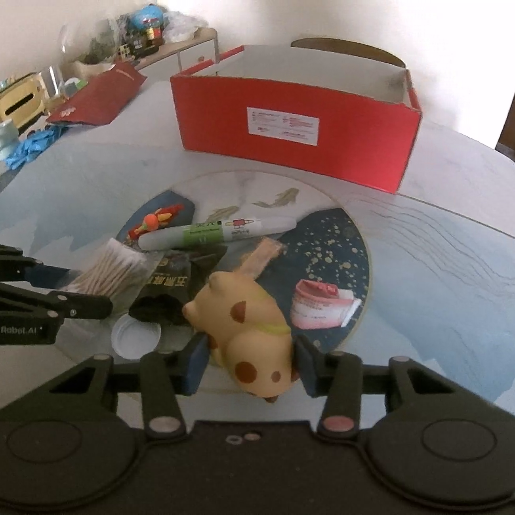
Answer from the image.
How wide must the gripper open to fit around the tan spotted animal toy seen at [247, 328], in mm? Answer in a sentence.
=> The tan spotted animal toy seen at [247, 328] has a width of 40mm.
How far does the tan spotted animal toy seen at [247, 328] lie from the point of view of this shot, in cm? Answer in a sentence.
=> From the lens, the tan spotted animal toy seen at [247, 328] is about 13.1cm away.
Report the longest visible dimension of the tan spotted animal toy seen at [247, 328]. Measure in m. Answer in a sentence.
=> The estimated length of the tan spotted animal toy seen at [247, 328] is 0.063m.
